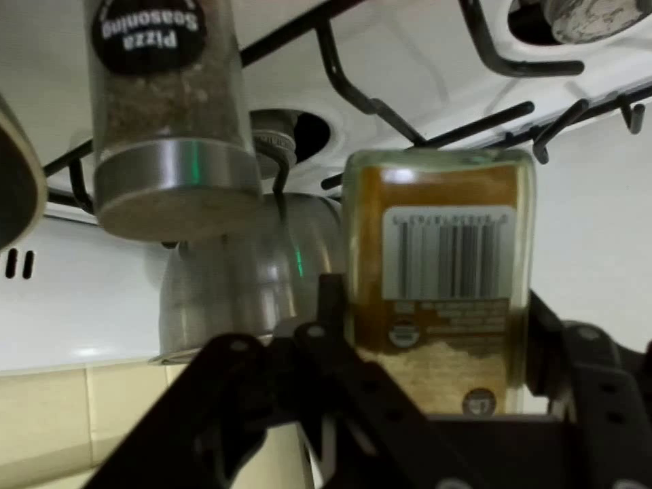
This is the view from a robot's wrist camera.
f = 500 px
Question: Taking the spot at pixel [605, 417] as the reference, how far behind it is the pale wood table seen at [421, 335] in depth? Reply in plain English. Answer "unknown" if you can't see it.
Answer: unknown

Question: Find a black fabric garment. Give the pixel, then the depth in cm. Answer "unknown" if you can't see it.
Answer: unknown

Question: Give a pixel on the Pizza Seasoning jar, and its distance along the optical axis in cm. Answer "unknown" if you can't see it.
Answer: [172, 115], 12.4 centimeters

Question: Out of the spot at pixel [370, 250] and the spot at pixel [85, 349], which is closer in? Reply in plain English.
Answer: Between the spot at pixel [370, 250] and the spot at pixel [85, 349], the lens is nearest to the spot at pixel [370, 250].

